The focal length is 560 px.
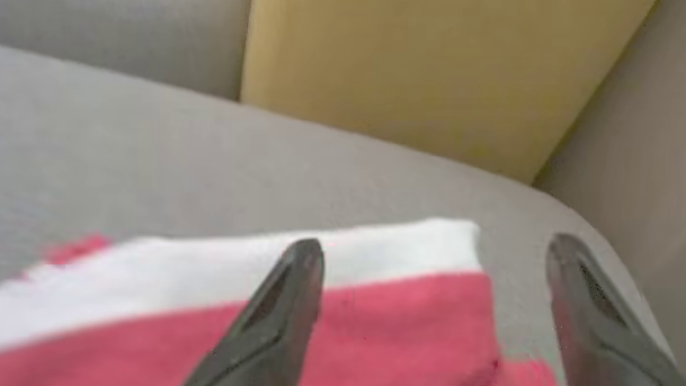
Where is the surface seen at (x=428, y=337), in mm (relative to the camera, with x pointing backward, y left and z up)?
(-150, -23, -40)

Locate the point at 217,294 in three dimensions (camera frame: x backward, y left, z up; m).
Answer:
(-0.136, 0.029, -0.024)

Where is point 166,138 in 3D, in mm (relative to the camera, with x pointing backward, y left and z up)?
(-321, 95, 29)

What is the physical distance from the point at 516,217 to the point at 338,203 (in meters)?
0.141

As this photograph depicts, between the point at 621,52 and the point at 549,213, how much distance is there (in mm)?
166

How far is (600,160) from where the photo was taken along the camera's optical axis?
49.1cm

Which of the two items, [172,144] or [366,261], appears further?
[172,144]

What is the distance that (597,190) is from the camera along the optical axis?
489 mm

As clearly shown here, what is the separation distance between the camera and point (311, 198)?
32.0cm

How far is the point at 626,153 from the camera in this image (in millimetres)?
461

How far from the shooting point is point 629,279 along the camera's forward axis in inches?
15.18

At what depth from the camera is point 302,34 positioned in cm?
45.2

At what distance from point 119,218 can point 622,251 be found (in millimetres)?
389

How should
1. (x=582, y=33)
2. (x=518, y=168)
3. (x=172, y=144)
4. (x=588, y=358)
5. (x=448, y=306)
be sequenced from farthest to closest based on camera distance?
(x=518, y=168)
(x=582, y=33)
(x=172, y=144)
(x=448, y=306)
(x=588, y=358)

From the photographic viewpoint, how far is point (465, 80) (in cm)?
46.4

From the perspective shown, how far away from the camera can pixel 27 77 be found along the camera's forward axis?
1.078 feet

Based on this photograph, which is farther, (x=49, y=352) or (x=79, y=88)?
(x=79, y=88)

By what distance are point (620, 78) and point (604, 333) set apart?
47.4 centimetres

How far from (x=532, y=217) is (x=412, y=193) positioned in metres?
0.101

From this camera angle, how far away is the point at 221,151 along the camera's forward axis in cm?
32.9

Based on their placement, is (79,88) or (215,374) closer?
(215,374)

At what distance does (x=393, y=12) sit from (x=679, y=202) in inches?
10.43

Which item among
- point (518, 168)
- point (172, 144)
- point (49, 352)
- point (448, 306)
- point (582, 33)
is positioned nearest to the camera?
point (49, 352)
